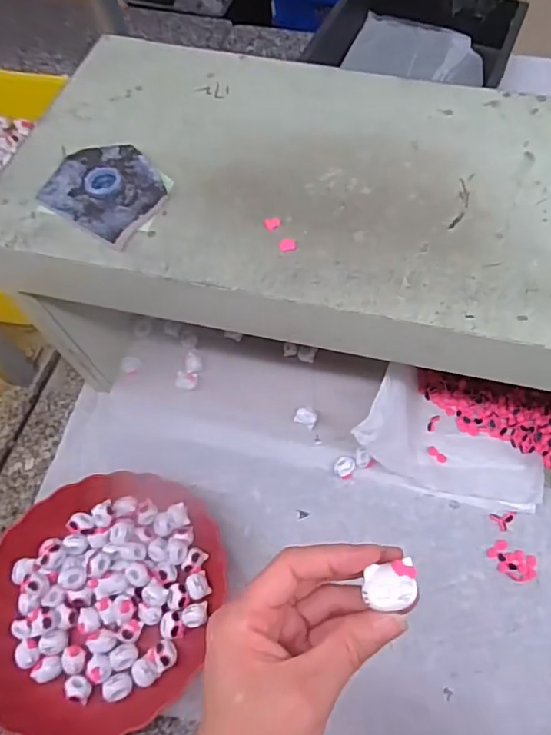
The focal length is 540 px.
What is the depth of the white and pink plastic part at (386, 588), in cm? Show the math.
Edge pixels: (361, 586), (418, 586)
Actual size ~ 2.7 cm
Size in the image = 418 - 361 = 57 px
Depth = focal length * actual size / size in the image = 540 * 2.7 / 57 = 25.6 cm
